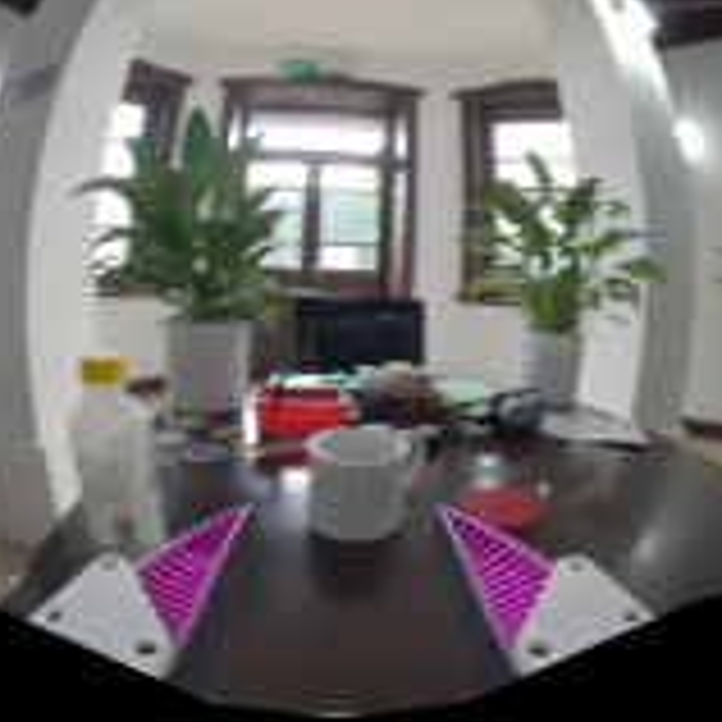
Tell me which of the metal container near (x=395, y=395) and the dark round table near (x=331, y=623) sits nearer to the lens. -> That's the dark round table.
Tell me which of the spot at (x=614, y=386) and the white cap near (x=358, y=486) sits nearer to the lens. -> That's the white cap near (x=358, y=486).
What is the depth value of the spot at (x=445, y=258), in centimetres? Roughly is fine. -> Approximately 356 cm.
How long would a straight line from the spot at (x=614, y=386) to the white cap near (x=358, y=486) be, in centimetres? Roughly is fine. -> Around 139 cm, point to point.
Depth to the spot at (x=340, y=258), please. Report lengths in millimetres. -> I'd estimate 3782 mm.
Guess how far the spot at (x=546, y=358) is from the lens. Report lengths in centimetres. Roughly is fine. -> Close to 74 cm.
